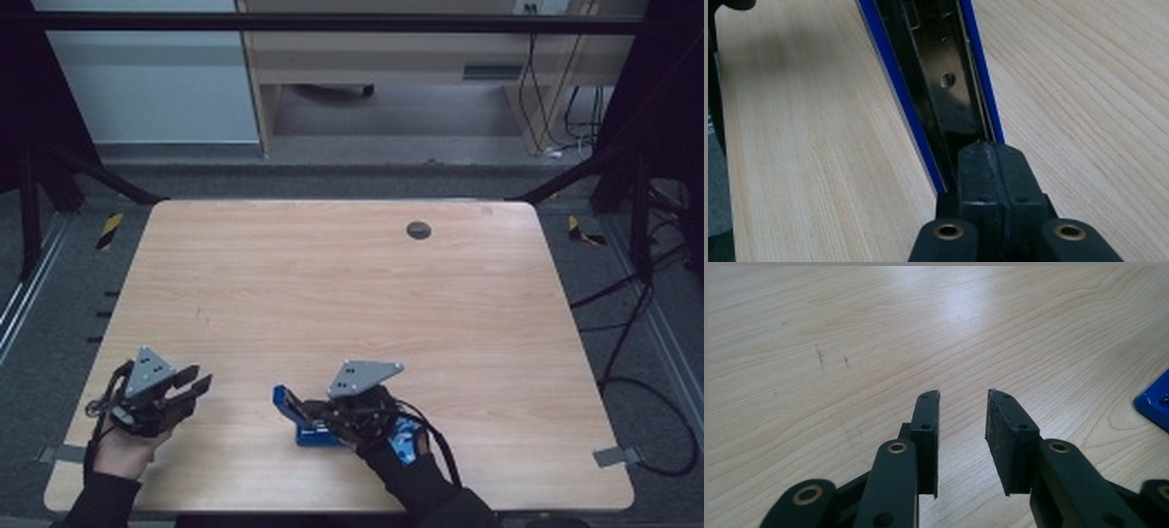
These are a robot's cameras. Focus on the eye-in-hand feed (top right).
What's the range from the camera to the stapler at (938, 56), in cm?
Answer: It's about 10.0cm away.
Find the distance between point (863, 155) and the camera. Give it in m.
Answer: Its depth is about 0.215m.
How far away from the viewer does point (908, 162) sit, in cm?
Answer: Looks like 20.6cm.
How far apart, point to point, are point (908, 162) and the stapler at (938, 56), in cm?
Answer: Best guess: 11.4cm.
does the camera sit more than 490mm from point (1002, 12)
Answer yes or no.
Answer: No.
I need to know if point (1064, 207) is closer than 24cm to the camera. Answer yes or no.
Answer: Yes.
